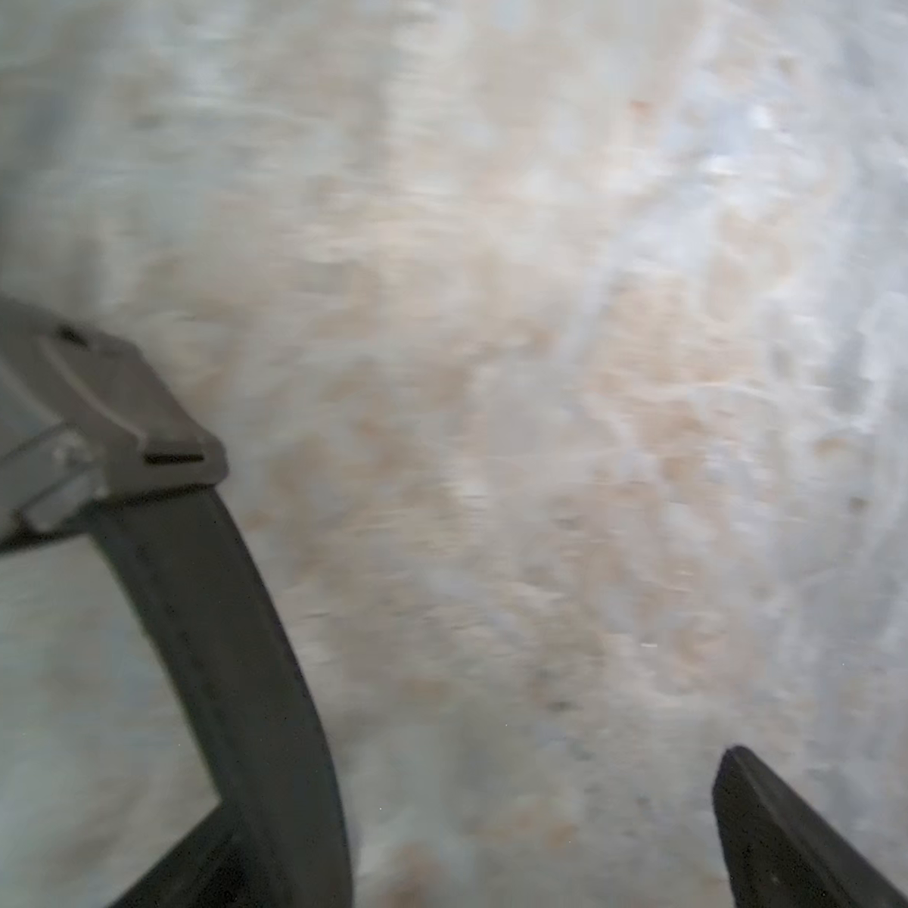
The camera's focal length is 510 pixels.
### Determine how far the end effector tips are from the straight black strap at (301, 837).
4.2 centimeters

